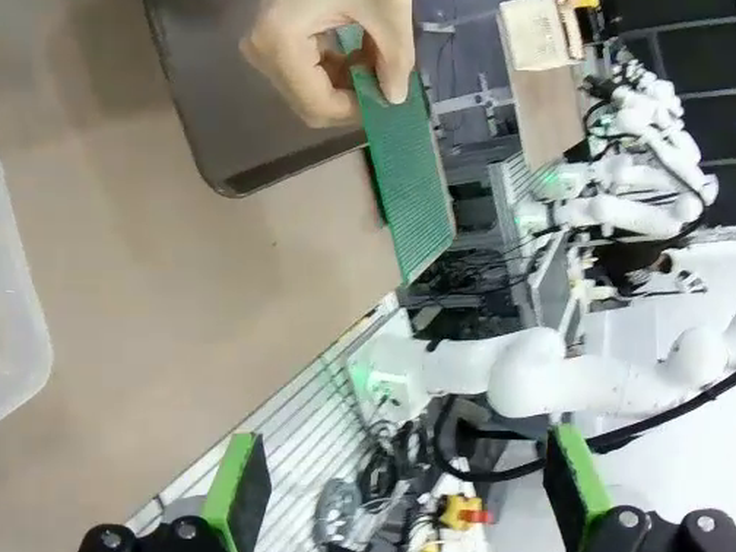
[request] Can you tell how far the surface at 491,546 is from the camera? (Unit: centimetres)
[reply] 270.9 cm.
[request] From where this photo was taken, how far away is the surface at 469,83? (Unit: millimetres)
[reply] 3629 mm.
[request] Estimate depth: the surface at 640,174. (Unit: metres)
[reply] 2.302 m.
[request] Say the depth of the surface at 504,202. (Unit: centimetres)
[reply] 197.2 cm.
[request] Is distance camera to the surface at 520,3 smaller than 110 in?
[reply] Yes.
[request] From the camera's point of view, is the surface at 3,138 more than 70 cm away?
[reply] No.
